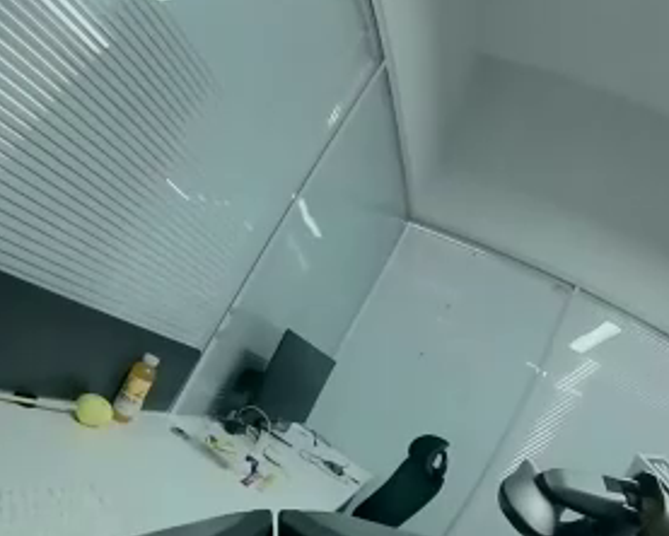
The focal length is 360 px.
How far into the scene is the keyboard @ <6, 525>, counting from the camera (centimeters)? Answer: Roughly 26.5 cm from the viewpoint.
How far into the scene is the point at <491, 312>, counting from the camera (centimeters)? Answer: Roughly 215.5 cm from the viewpoint.
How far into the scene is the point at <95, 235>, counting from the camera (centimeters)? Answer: Roughly 65.1 cm from the viewpoint.
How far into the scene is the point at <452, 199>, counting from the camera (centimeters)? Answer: Roughly 232.3 cm from the viewpoint.
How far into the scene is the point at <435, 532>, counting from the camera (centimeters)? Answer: Roughly 169.5 cm from the viewpoint.
